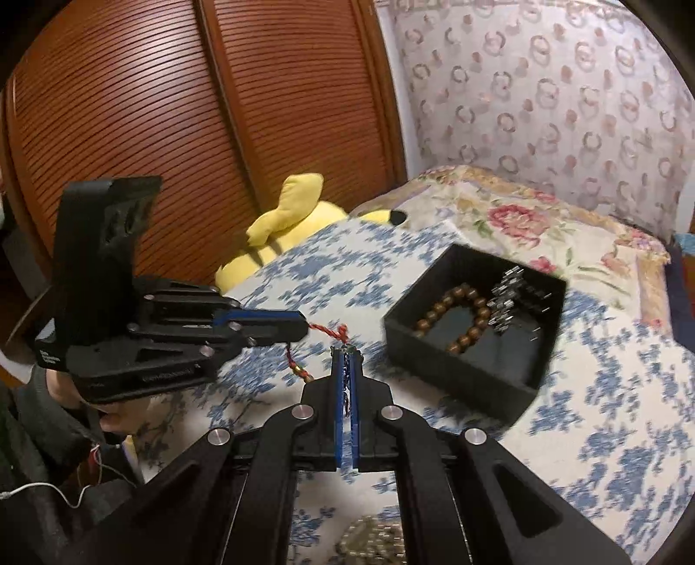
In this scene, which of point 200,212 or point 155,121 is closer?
point 155,121

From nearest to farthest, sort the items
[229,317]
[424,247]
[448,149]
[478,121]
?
[229,317], [424,247], [478,121], [448,149]

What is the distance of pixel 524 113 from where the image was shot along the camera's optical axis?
1181 millimetres

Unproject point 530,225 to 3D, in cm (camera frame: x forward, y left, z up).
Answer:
(82.3, -70.4, 26.1)

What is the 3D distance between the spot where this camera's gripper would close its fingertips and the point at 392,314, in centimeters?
8.8

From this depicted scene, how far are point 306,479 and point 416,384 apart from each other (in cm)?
12.1

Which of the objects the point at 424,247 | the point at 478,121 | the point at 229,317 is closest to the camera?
the point at 229,317

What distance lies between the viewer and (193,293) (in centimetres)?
16.9

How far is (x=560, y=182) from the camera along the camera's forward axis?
1.292 m

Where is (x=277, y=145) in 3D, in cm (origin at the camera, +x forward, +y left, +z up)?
(79.1, 23.3, 50.2)

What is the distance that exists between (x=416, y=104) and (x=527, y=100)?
0.916m

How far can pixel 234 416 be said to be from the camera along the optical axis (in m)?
0.222

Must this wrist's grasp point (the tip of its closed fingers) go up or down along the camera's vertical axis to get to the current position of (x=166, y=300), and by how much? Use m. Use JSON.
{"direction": "up", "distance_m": 0.032}

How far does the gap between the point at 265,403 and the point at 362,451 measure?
0.622 feet

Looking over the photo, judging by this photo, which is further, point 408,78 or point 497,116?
point 408,78

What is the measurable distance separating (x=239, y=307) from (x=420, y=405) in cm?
15.8

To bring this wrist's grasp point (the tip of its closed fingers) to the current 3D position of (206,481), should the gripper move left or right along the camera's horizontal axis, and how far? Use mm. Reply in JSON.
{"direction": "left", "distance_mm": 36}

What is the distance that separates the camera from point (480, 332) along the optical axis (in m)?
0.226

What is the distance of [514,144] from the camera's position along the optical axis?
1.398 metres

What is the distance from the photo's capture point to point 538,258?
0.683 m

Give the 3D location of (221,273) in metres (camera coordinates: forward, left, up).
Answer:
(0.593, 0.299, 0.048)

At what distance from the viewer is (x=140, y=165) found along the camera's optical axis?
527 millimetres

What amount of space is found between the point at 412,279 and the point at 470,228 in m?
0.685

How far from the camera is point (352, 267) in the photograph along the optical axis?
360 mm

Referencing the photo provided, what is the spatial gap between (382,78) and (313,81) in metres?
0.410

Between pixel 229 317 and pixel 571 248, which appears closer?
pixel 229 317

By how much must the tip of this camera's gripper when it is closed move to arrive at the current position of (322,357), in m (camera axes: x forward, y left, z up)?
(0.130, 0.024, -0.026)
